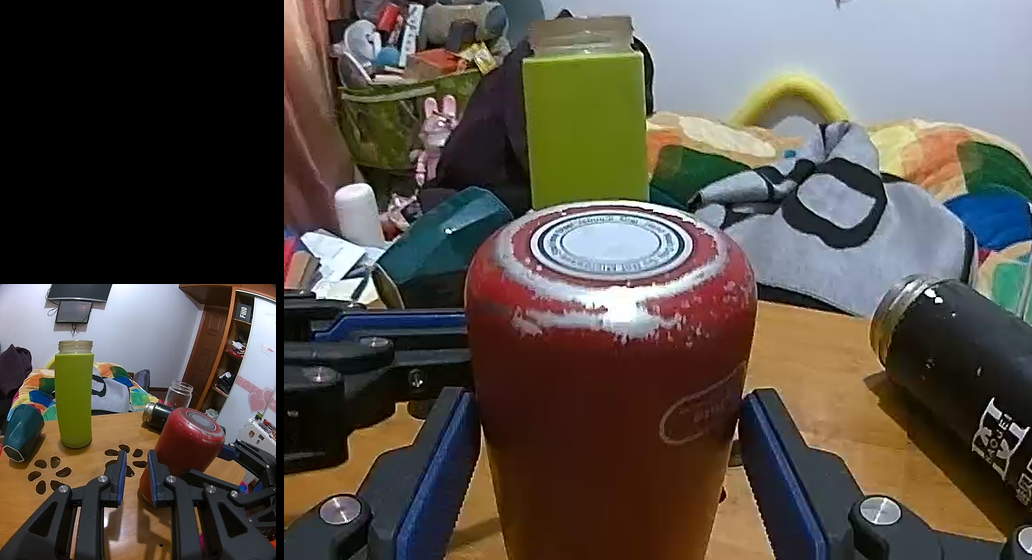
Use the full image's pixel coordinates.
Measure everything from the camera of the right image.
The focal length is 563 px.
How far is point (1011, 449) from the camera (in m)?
0.17
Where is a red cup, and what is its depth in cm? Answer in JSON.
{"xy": [611, 414], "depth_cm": 9.5}
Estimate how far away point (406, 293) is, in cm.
32.4
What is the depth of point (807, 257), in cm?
46.9
